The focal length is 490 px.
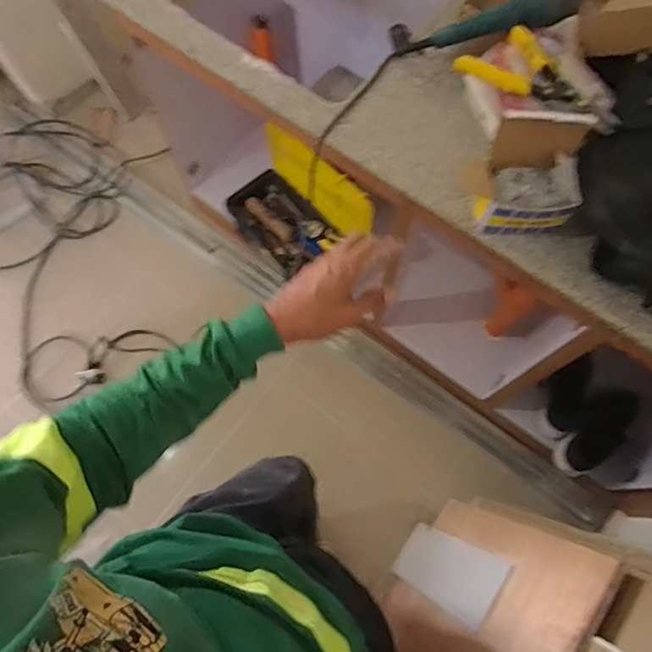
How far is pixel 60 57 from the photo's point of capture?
176.6cm

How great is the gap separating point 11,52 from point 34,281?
83.4cm

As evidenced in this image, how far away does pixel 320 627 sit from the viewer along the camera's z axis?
1.295 ft

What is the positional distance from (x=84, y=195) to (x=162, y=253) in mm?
329

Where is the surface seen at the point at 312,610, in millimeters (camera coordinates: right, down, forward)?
(-11, 237, 407)

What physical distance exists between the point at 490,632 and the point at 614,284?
72.2 centimetres

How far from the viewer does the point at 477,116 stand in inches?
32.34

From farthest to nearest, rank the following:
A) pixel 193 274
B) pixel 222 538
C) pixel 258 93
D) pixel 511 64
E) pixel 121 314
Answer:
pixel 193 274 > pixel 121 314 > pixel 258 93 > pixel 511 64 > pixel 222 538

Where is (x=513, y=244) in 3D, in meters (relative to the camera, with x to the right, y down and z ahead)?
(0.293, -0.127, 0.762)

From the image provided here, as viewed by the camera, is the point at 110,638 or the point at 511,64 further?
the point at 511,64

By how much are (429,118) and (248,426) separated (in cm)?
102.8

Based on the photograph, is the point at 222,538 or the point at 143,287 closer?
the point at 222,538

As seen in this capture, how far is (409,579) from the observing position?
1.28m

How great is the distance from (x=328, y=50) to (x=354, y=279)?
1.19m

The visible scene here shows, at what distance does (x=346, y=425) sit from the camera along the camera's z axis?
60.63 inches

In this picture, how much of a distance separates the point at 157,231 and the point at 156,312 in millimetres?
321

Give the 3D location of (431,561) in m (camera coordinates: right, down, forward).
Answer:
(0.271, 0.606, 1.254)

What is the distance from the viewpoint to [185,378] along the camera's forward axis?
1.518 feet

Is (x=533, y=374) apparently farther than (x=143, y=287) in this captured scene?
No

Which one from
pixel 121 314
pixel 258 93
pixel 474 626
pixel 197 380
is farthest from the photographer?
pixel 121 314

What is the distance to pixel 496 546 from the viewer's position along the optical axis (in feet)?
3.70

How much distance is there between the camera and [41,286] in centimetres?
164.3

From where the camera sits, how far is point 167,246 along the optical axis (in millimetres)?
1795
